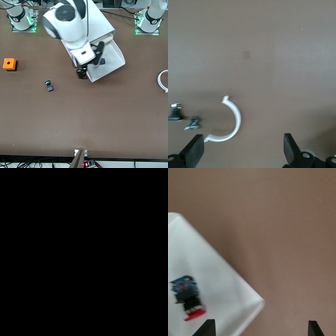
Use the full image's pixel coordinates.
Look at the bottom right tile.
In the end effector's frame, what displacement reaches the drawer located at x=179, y=249 (millimetres)? 182 mm to the left, 75 mm up and 172 mm forward.
What lateral offset separates the red button located at x=195, y=314 from the gripper's fingertips (millimetres)? 138 mm to the left.
Along the viewing direction, how far away is the red button located at x=195, y=314 (millimetres)? 303 mm.
